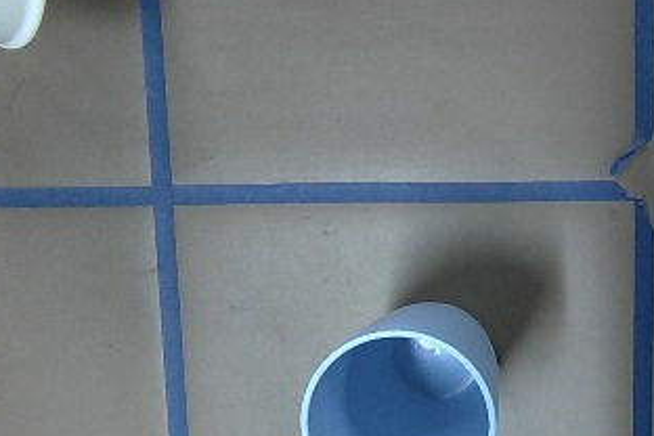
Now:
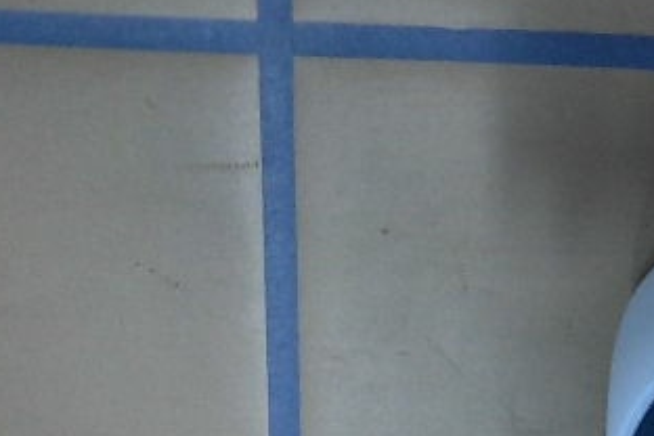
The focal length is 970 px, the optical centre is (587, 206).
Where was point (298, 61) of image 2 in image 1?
[176, 208]
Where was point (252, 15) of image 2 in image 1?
[149, 183]
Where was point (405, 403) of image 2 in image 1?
[251, 415]
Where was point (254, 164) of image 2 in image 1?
[153, 270]
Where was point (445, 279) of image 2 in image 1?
[270, 335]
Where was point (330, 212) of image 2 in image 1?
[198, 296]
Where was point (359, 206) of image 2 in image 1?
[216, 292]
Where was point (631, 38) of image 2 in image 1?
[369, 184]
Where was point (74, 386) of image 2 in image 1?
[49, 412]
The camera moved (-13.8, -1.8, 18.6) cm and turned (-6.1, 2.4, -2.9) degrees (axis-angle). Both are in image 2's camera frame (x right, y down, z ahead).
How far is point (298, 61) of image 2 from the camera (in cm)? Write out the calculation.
Same point in image 1: (176, 208)
Lens distortion: small
Corrected for the turn = (176, 208) rotated by (6.1, -2.4, 2.9) degrees = (127, 81)
Shift in x = 127 - 298 = -171 px
Pixels from centre = 127 - 587 = -460 px
Depth = (focal length * move right - pixels from centre * move ahead) / shift = (970 * (-13.8) - (-460) * 18.6) / (-171) = (-13386 - (-8556)) / (-171) = -4830 / (-171) = 28.2 cm
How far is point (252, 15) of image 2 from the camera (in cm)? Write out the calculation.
Same point in image 1: (149, 183)
Lens distortion: small
Corrected for the turn = (149, 183) rotated by (6.1, -2.4, 2.9) degrees = (99, 54)
Shift in x = 99 - 252 = -153 px
Pixels from centre = 99 - 587 = -488 px
Depth = (focal length * move right - pixels from centre * move ahead) / shift = (970 * (-13.8) - (-488) * 18.6) / (-153) = (-13386 - (-9076.8)) / (-153) = -4309.2 / (-153) = 28.2 cm
